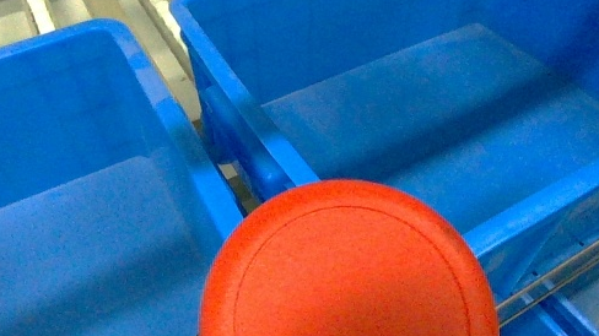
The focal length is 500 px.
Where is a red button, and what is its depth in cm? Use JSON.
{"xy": [349, 319], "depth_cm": 6.2}
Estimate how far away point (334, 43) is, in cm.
55.2
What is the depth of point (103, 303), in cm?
41.9
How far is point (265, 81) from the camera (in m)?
0.538
